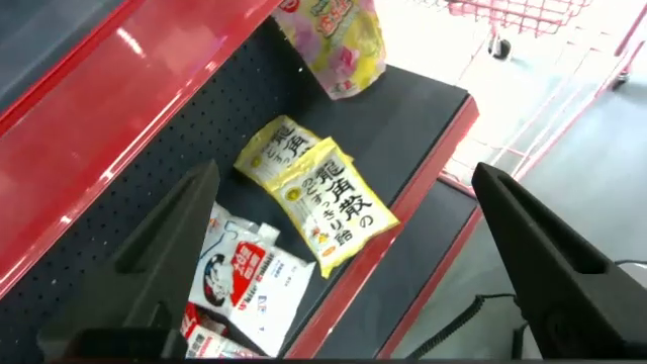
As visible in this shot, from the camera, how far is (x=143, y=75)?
5.18 inches

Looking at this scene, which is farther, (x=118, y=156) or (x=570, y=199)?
(x=570, y=199)

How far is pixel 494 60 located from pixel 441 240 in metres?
0.74

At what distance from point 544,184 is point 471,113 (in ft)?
1.82

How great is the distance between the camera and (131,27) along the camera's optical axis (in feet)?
0.41

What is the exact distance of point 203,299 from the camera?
0.47 metres

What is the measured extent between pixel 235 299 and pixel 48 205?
1.218ft

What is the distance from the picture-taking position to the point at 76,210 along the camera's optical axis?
13.3 centimetres

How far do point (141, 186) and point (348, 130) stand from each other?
0.34 metres

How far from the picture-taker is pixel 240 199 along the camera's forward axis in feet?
1.91

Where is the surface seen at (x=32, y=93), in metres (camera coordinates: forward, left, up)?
(0.116, 0.103, 0.034)

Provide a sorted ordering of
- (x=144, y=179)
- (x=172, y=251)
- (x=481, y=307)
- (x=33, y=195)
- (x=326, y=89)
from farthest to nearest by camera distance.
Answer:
(x=481, y=307) → (x=326, y=89) → (x=144, y=179) → (x=33, y=195) → (x=172, y=251)

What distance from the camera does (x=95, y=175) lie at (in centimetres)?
13.1

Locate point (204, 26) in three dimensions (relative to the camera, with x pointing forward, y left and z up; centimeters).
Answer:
(13.9, 5.0, 6.9)

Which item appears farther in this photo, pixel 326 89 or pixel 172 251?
pixel 326 89

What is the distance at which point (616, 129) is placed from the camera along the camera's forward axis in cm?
94.7

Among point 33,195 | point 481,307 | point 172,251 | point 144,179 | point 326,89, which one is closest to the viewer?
point 172,251

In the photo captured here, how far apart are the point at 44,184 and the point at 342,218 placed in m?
0.39

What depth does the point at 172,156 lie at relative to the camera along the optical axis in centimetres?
51.2

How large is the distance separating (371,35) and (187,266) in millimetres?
564

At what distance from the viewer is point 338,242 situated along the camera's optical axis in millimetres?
474

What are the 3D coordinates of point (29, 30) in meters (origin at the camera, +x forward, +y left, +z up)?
(0.115, 0.102, 0.055)

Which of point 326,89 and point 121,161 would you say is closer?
point 121,161
